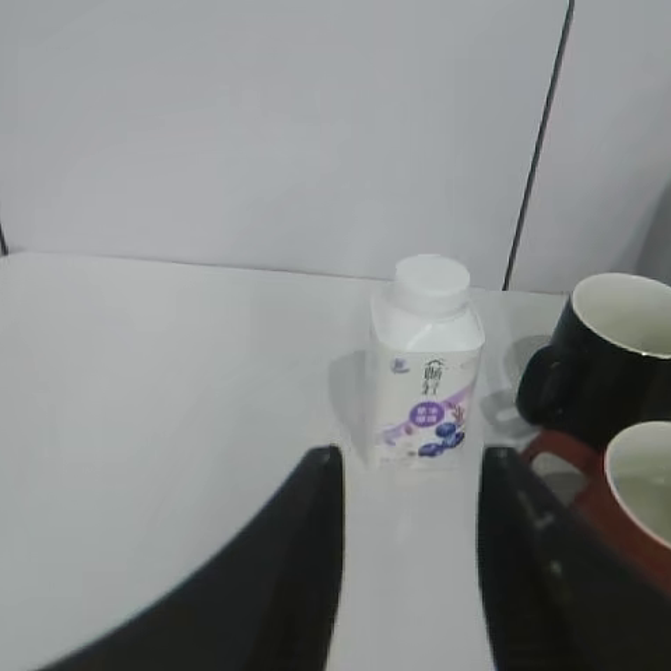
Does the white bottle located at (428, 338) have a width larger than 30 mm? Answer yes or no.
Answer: Yes
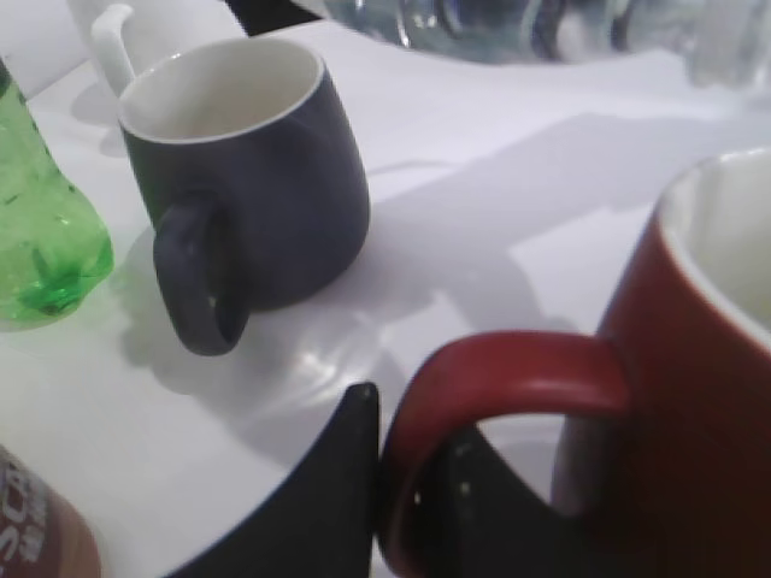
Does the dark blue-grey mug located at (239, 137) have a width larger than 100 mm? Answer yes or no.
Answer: No
